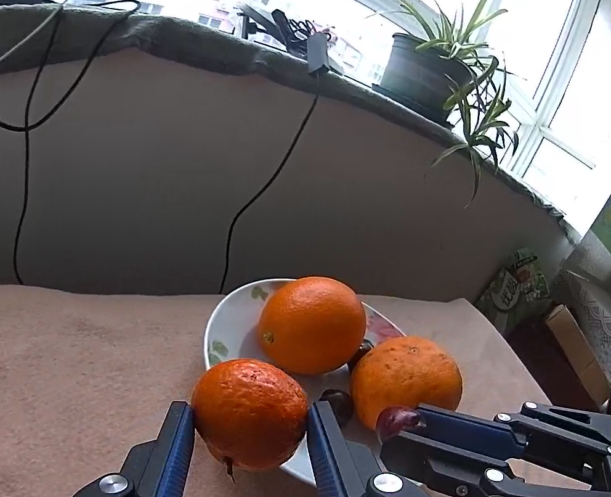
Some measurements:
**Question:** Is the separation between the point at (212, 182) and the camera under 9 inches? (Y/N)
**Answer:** N

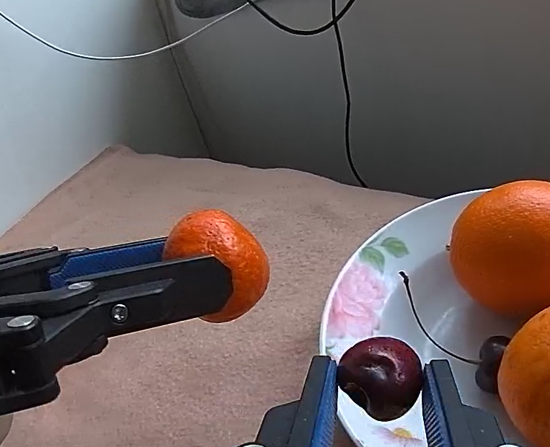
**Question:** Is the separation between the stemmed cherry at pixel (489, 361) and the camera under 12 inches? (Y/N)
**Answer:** Y

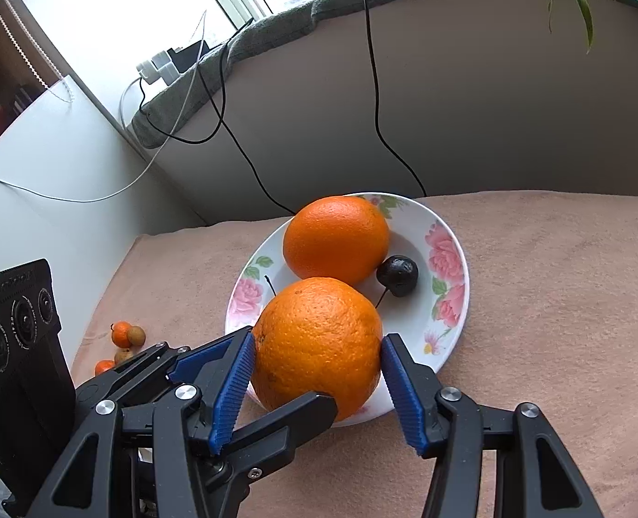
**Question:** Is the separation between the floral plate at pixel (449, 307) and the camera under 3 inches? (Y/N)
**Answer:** N

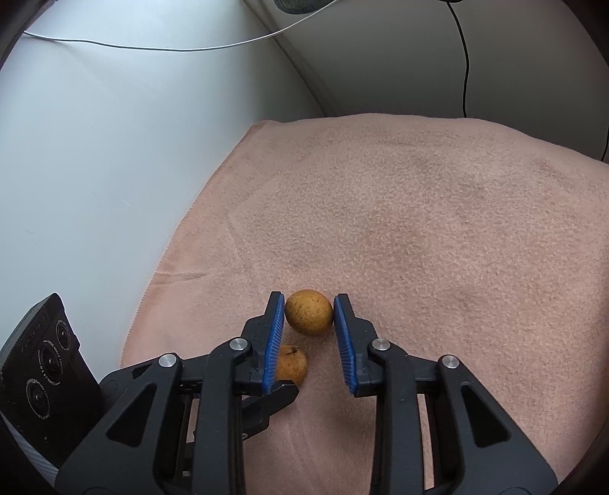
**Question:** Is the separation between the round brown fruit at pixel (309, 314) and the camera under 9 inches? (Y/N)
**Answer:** Y

